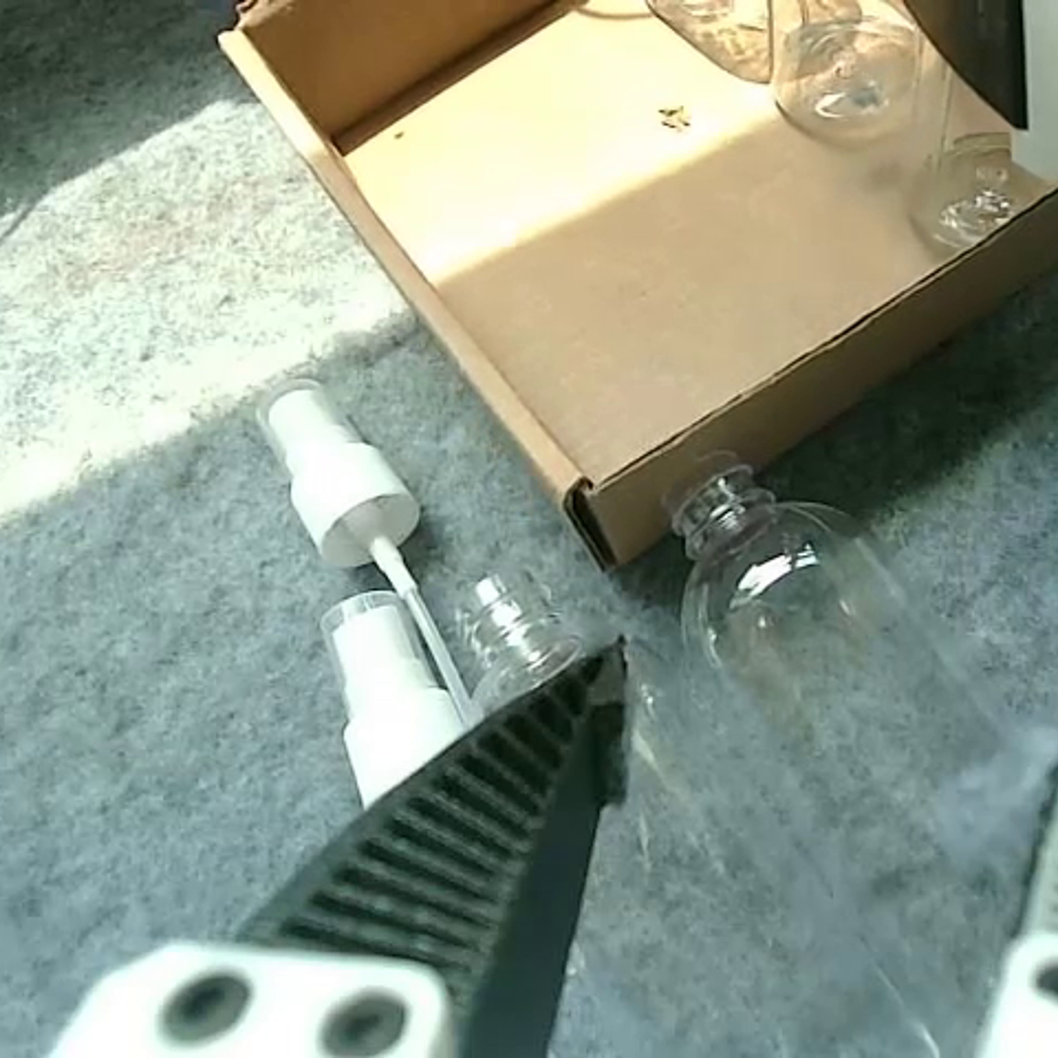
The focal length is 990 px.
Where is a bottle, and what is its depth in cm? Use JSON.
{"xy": [849, 54], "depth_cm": 25.1}
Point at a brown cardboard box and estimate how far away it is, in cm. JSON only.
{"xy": [664, 281], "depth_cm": 23.6}
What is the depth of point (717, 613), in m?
0.20
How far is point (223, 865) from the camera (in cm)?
20.1
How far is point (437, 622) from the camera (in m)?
0.21
